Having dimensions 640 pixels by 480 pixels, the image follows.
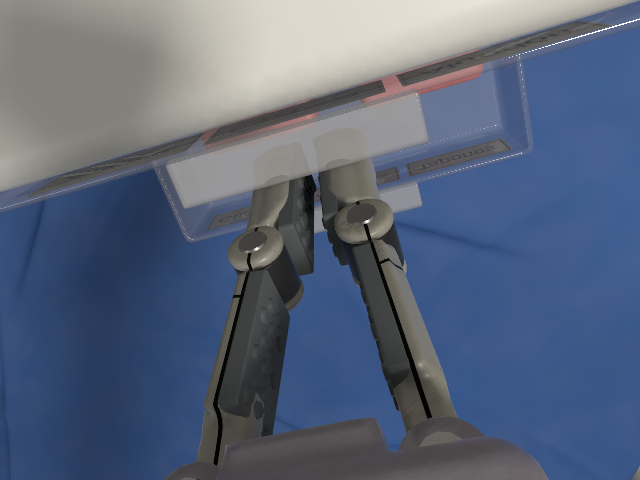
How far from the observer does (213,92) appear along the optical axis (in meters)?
0.068

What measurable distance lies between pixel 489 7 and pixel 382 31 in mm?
13

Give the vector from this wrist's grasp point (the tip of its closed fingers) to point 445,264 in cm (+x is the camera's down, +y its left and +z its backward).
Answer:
(3.0, -10.1, -28.9)

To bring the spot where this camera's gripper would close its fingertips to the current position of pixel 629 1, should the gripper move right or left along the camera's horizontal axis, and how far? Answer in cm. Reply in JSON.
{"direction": "right", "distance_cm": 3.9}

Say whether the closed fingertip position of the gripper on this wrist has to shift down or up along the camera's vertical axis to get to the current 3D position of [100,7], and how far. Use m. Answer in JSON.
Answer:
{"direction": "up", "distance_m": 0.018}

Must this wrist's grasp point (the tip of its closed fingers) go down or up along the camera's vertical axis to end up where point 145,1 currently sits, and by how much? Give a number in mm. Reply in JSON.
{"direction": "up", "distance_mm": 18}

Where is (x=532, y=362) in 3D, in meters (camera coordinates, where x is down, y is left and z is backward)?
(0.106, -0.184, -0.455)

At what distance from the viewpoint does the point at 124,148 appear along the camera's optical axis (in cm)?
7.5

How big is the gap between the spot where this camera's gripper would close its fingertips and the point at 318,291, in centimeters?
31.1

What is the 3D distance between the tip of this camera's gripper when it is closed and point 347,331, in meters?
0.335

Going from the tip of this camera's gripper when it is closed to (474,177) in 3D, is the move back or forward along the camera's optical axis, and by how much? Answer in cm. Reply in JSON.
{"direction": "forward", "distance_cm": 25.9}

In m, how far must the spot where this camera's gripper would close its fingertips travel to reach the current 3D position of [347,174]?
0.014

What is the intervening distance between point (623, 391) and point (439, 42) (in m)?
0.495

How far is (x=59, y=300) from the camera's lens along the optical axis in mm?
445

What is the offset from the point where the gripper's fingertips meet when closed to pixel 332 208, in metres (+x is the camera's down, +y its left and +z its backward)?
(0.004, -0.004, 0.019)

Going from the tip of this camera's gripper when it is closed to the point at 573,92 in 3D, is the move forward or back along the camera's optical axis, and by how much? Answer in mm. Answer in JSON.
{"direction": "forward", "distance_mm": 230}

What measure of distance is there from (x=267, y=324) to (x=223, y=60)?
0.162 ft

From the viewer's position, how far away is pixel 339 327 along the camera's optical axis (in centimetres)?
45.0

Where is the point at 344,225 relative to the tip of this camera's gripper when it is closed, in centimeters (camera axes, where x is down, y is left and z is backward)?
(0.8, -0.6, 2.6)

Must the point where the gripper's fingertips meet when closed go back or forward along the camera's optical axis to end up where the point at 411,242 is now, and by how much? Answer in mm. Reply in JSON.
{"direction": "forward", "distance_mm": 284}
